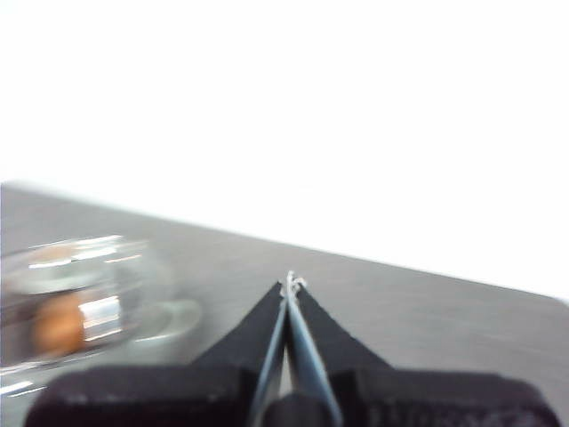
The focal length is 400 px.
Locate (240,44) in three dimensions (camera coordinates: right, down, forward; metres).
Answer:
(-0.096, -0.313, 0.753)

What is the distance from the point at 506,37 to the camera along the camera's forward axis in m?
0.620

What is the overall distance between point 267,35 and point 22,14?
0.565 m

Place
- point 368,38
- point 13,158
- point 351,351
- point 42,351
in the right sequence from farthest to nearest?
1. point 13,158
2. point 368,38
3. point 42,351
4. point 351,351

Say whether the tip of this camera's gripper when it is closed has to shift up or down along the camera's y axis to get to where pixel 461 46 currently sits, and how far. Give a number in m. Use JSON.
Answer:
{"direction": "up", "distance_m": 0.290}

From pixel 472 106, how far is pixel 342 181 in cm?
26.4

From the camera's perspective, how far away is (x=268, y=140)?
814mm

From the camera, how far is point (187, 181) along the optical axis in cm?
91.4

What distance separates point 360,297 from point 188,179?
46.6 cm

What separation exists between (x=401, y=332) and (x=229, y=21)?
62.7 centimetres

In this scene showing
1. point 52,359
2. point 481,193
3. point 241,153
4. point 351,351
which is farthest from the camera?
point 241,153

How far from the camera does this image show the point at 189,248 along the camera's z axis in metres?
0.816

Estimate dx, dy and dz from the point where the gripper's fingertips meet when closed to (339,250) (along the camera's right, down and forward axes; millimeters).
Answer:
(103, 57, 732)

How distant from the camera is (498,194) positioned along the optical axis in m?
0.723

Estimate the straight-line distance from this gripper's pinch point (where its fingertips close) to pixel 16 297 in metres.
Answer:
0.528

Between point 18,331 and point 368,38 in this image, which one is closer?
point 18,331

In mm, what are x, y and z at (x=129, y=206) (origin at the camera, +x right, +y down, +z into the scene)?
(-386, -13, 955)

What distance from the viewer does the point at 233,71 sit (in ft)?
2.548

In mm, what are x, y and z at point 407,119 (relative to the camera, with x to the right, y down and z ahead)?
(207, -165, 715)

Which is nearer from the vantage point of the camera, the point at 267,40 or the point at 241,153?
the point at 267,40

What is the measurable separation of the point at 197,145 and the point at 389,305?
513 millimetres

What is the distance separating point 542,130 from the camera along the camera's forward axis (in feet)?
2.164

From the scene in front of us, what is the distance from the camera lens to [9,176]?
1.052 meters

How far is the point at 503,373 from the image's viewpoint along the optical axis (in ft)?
1.966

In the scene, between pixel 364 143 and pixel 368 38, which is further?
pixel 364 143

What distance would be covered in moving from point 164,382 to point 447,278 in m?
0.827

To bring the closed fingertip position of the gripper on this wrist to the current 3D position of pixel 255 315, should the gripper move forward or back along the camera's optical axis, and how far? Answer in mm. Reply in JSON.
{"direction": "back", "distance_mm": 31}
